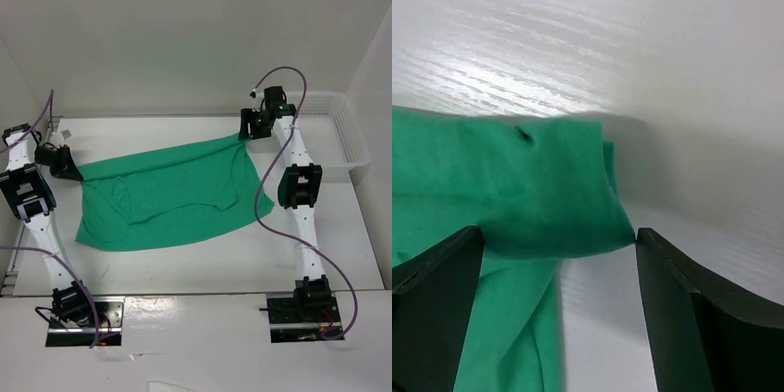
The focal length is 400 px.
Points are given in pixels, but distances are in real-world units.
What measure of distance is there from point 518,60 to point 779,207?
11.9 centimetres

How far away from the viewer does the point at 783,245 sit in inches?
6.22

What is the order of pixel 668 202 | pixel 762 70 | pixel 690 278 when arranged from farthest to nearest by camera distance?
pixel 668 202 > pixel 762 70 > pixel 690 278

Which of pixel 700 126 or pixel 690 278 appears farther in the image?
pixel 700 126

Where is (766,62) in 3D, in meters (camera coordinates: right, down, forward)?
(0.064, -0.048, 0.144)

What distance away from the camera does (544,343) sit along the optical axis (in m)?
0.193

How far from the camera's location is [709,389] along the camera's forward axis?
0.231 feet

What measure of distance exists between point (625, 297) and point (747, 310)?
0.108 metres

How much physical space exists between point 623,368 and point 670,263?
104 mm

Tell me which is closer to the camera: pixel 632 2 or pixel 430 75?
pixel 632 2

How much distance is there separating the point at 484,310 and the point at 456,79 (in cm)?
10.6

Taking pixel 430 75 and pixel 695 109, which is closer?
pixel 695 109

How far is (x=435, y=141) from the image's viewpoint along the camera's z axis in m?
0.167

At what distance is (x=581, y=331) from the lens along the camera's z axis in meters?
0.189

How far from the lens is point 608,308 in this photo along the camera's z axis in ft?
0.601

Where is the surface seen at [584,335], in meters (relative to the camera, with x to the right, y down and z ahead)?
(-0.002, 0.065, 0.190)

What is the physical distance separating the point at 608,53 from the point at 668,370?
0.114 metres

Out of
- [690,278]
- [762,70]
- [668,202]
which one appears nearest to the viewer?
[690,278]

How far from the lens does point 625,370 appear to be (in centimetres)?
18.9

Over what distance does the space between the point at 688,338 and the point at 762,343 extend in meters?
0.033

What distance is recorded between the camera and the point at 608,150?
0.158 meters

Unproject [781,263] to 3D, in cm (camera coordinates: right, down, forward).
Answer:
(7.6, 2.7, 16.0)

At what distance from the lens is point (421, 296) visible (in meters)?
0.091
